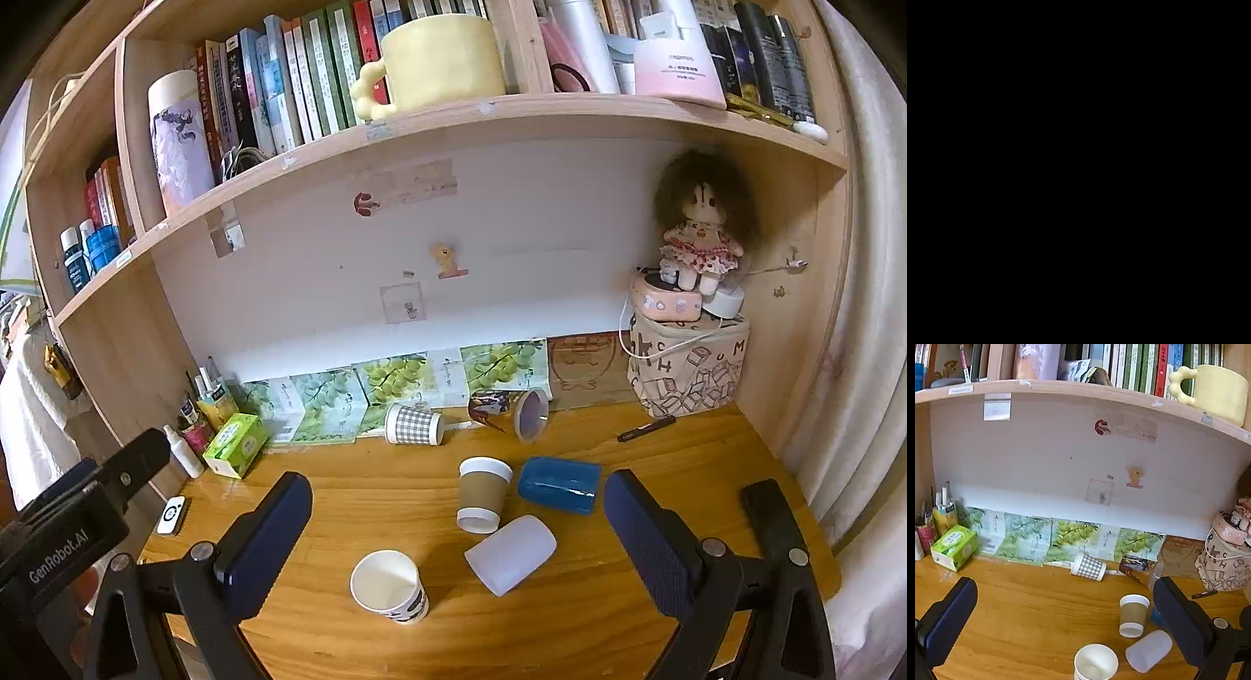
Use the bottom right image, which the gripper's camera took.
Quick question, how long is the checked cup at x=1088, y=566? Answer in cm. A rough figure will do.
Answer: 9 cm
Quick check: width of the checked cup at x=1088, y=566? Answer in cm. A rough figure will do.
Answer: 6 cm
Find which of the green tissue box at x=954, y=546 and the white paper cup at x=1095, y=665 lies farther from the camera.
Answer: the green tissue box
